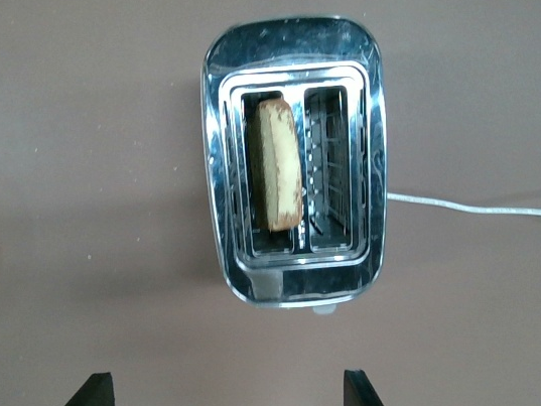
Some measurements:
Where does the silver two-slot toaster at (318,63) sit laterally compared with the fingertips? Right 0.064 m.
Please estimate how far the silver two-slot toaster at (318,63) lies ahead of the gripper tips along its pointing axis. 0.169 m.
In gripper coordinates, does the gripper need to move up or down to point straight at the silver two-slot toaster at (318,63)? Up.
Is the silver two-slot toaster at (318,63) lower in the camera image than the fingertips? No.
